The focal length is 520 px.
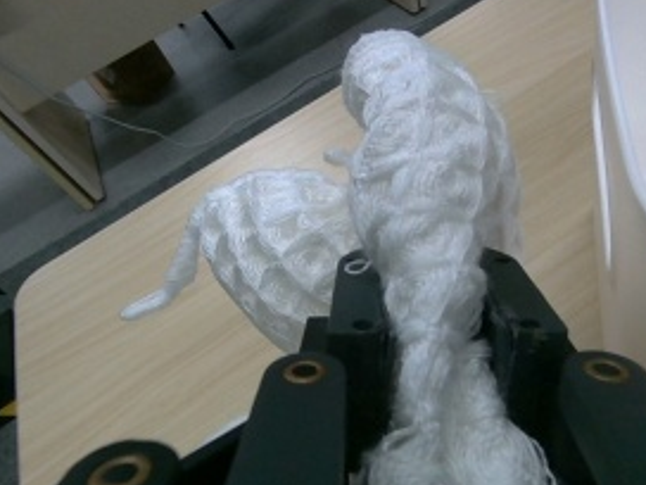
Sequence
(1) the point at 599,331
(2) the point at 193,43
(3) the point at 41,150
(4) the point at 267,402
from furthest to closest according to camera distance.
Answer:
1. (2) the point at 193,43
2. (3) the point at 41,150
3. (1) the point at 599,331
4. (4) the point at 267,402

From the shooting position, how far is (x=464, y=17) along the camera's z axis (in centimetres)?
42.3

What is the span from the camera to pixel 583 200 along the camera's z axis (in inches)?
10.77

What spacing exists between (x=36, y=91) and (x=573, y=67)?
1.460 metres

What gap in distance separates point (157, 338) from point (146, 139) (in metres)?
1.554

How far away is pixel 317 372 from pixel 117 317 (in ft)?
1.018

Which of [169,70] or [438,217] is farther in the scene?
[169,70]

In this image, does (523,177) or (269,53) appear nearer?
(523,177)

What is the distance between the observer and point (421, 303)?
0.273 feet

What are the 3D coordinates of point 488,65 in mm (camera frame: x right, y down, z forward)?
(124, -132, 374)

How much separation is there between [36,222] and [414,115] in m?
1.815

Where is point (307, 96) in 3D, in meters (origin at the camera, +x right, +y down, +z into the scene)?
(-0.041, -0.444, 1.593)

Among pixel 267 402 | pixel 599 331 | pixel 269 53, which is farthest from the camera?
pixel 269 53

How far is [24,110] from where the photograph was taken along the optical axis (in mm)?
1455

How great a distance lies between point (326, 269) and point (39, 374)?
0.305 meters

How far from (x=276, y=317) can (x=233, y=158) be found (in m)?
0.318

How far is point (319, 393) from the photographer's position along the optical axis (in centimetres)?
6.6

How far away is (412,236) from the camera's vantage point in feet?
0.290

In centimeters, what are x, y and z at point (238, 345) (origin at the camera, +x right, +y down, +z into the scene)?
(-4.7, 5.9, 30.0)

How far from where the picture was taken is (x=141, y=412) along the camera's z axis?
0.975 ft

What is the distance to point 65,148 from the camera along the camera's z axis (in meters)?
1.584

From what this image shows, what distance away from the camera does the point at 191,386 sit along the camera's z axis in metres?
0.295

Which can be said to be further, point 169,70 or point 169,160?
point 169,70
